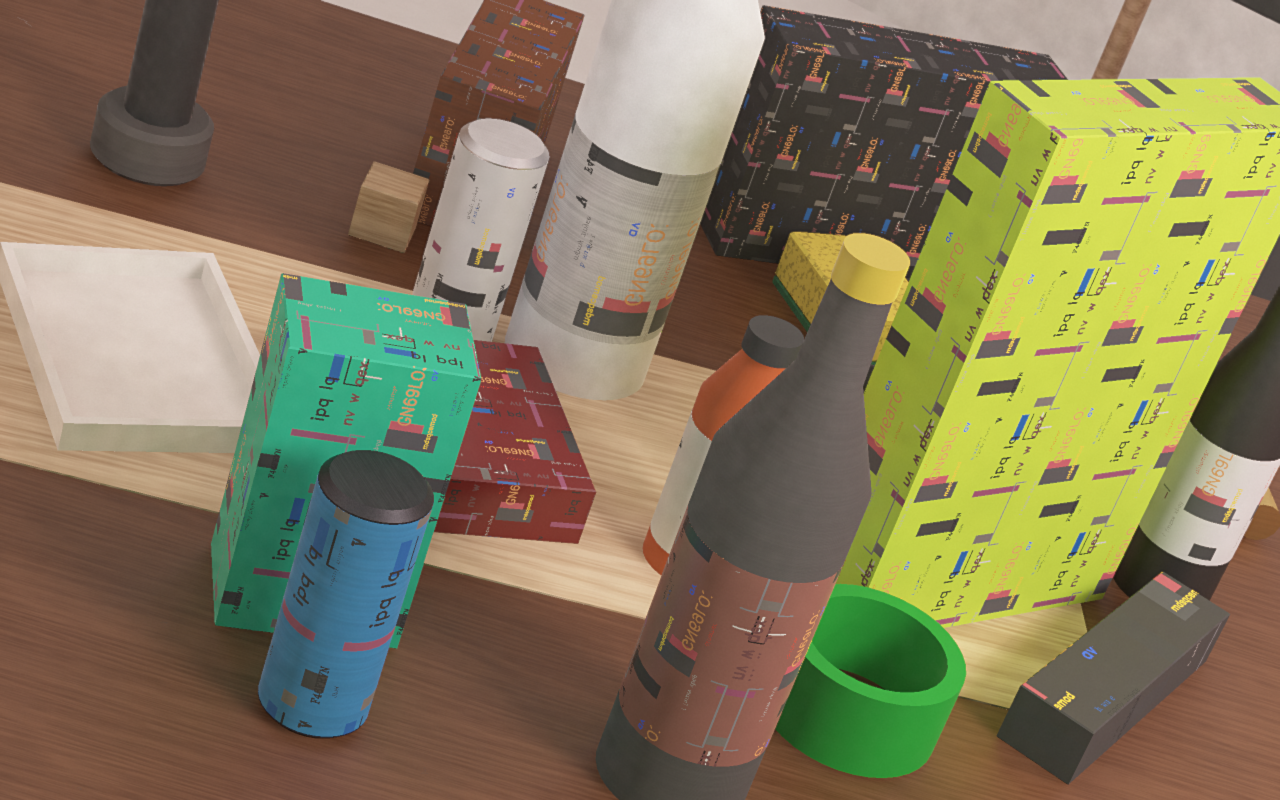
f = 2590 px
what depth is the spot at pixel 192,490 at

The distance from the camera to the spot at pixel 192,490 is 1.34 m.

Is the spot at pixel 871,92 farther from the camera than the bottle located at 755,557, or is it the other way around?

Of the pair the spot at pixel 871,92 and the bottle located at 755,557, the one farther out is the spot at pixel 871,92.

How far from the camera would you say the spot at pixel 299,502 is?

The camera is separated from the spot at pixel 299,502 by 1.22 m.

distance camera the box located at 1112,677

From the lens, the box located at 1112,677 is about 1.38 m away.

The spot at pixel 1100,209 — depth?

The spot at pixel 1100,209 sits 1.28 m from the camera.

